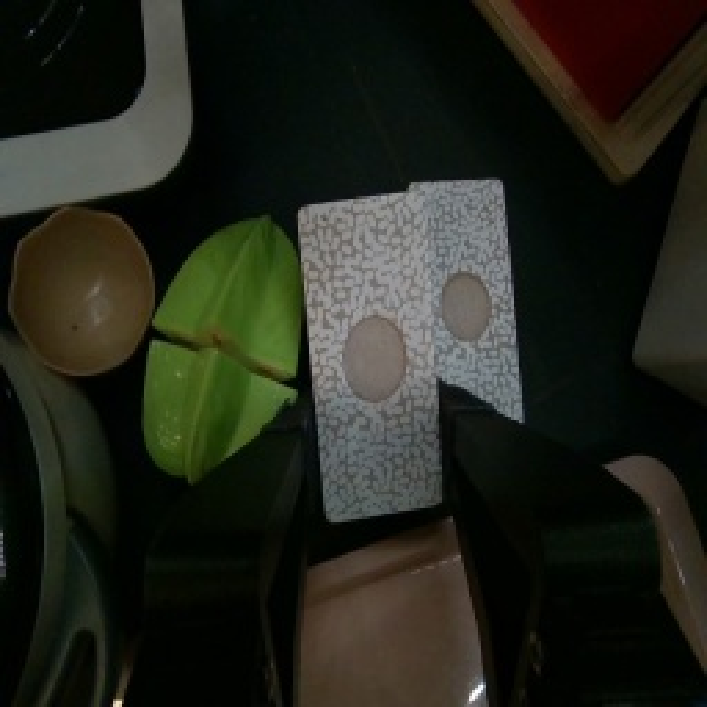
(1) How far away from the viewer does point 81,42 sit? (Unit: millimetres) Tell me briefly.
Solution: Point 81,42 appears at a camera distance of 145mm.
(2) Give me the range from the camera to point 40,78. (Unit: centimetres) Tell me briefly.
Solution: Along the camera's viewing axis, point 40,78 is 14.3cm out.
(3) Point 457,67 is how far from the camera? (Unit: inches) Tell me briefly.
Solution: The camera is separated from point 457,67 by 7.4in.
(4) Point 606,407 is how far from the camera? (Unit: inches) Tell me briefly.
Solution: Looking through the camera, point 606,407 is about 6.9in away.
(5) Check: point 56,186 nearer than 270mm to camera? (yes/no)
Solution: yes
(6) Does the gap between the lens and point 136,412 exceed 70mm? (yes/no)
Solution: yes
